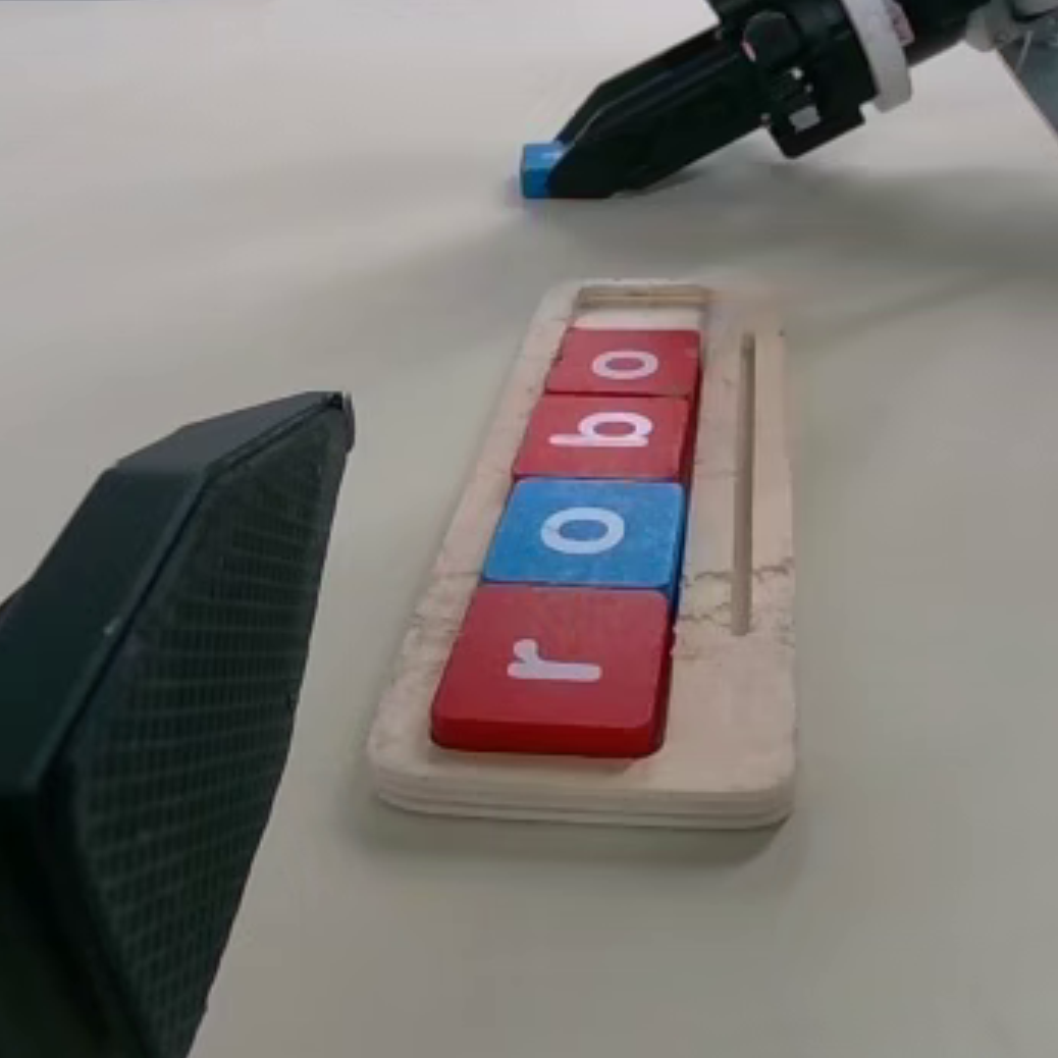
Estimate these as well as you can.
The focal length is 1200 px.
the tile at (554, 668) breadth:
1.2 inches.
